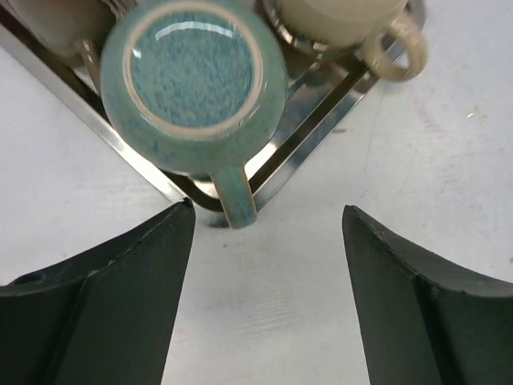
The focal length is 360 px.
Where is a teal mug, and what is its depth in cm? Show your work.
Location: (193, 78)
Edge pixels: (120, 22), (269, 140)
Size in the image = sqrt((269 - 120)**2 + (140 - 22)**2) = 190 px
True size ~ 9.8 cm
Distance = focal length * true size / size in the image = 360 * 9.8 / 190 = 18.6 cm
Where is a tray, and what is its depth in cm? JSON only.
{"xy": [326, 90], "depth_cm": 28.1}
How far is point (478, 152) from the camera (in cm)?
30.0
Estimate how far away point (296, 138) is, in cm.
27.4
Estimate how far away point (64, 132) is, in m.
0.250
